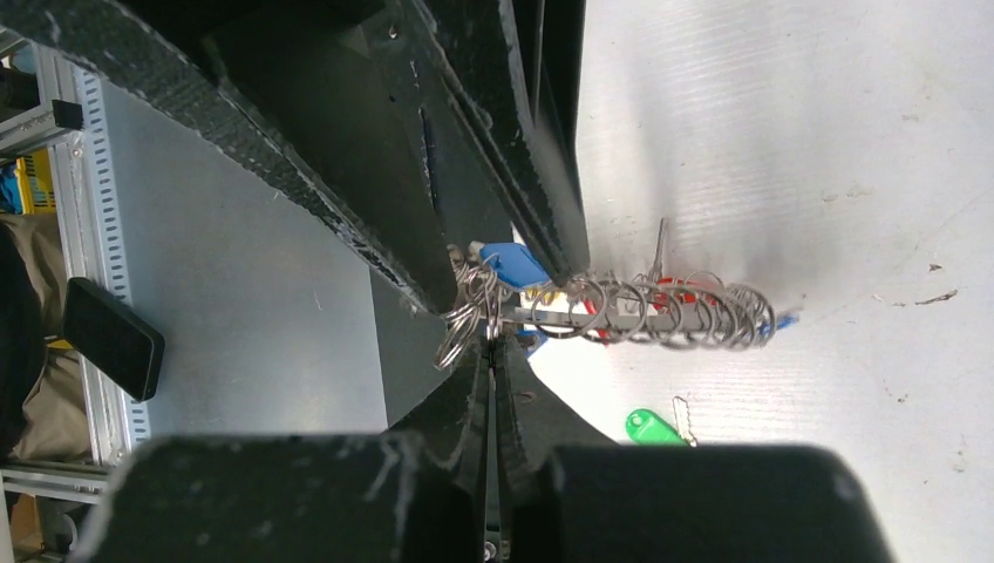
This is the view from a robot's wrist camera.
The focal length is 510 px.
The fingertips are 0.197 metres off the table.
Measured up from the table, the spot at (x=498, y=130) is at 0.241 metres.
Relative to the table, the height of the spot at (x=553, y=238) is 0.218 metres.
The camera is 0.330 metres above the table.
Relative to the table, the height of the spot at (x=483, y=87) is 0.247 metres.
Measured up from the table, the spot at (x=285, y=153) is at 0.255 metres.
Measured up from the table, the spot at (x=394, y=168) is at 0.222 metres.
